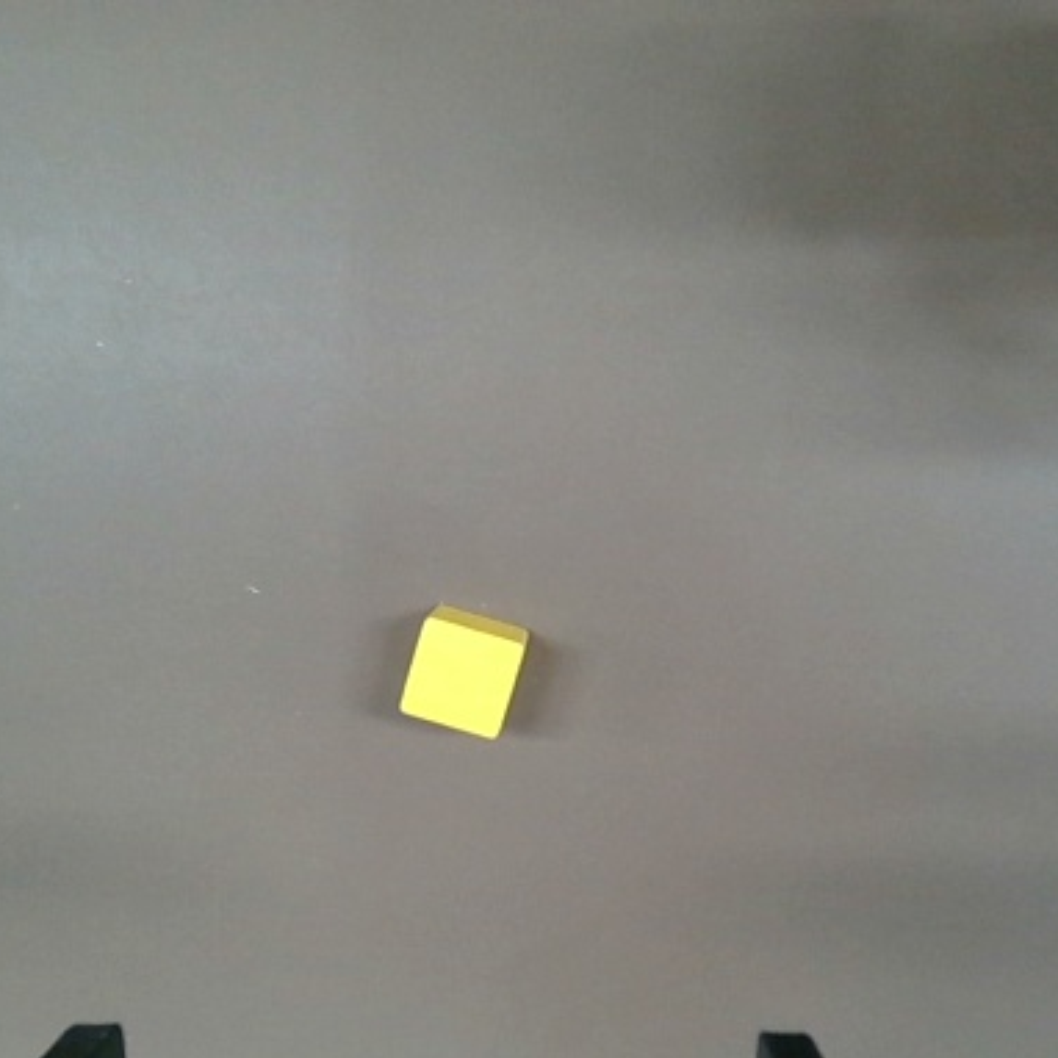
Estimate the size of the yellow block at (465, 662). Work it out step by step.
True size ≈ 5.7 cm
Opposite edges: (447, 727), (480, 615)
Size in pixels = √((480 - 447)² + (727 - 615)²) = 117 px
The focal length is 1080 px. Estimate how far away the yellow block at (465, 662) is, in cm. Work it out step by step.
Distance = focal length × true size / size in pixels = 1080 × 5.7 / 117 = 52.6 cm
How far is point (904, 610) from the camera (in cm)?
54.5
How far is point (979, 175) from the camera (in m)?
0.506
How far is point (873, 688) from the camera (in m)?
0.554
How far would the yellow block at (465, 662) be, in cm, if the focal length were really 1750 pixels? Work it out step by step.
Distance = focal length × true size / size in pixels = 1750 × 5.7 / 117 = 85.3 cm
